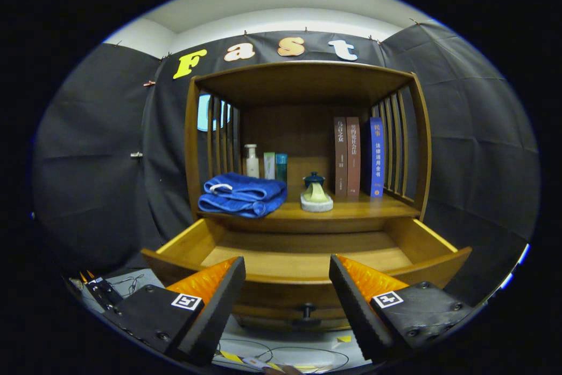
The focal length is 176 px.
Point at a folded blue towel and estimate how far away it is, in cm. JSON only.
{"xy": [242, 194], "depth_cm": 37.5}
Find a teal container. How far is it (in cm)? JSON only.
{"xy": [281, 166], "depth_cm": 57.0}
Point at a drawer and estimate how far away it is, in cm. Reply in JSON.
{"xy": [426, 243], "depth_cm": 25.3}
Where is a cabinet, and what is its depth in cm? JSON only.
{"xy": [307, 149], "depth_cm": 65.6}
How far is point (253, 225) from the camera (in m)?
0.490
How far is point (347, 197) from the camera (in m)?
0.476
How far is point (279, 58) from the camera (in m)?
0.945
